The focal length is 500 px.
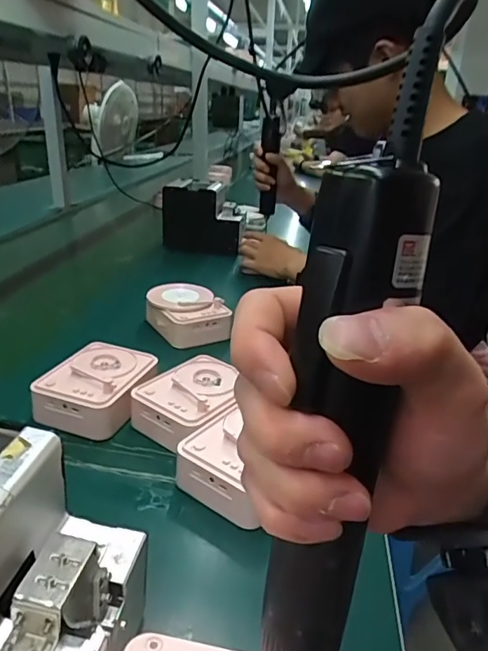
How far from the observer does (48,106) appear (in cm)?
138.4

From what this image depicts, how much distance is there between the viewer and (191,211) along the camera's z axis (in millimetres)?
1124

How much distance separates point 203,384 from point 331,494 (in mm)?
407

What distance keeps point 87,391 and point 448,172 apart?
735 mm

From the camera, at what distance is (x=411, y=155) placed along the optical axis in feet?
0.535

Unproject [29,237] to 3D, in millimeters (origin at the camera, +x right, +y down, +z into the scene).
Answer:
(-652, -267, 1516)

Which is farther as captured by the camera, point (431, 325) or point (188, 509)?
point (188, 509)

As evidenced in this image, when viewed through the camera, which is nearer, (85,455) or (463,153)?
(85,455)

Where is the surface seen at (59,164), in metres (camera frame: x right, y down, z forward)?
(-0.572, -0.498, 1.548)

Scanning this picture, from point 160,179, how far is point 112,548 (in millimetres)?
2006

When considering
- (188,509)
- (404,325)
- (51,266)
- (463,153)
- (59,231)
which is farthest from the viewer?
(59,231)

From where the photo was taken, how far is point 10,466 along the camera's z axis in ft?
0.890

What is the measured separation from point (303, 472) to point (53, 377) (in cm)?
44.5

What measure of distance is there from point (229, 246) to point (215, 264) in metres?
0.065

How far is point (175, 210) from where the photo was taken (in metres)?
1.120

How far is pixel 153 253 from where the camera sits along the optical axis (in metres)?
1.203

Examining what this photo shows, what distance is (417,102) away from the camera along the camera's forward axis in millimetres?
158

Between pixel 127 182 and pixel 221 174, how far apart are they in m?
0.409

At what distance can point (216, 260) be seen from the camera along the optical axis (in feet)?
3.875

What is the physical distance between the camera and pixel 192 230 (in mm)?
1139

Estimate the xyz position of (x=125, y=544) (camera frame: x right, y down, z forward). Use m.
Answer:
(-0.074, 0.136, 0.310)

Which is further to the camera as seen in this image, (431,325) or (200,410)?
(200,410)

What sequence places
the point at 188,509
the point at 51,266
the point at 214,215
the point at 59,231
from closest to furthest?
1. the point at 188,509
2. the point at 51,266
3. the point at 214,215
4. the point at 59,231
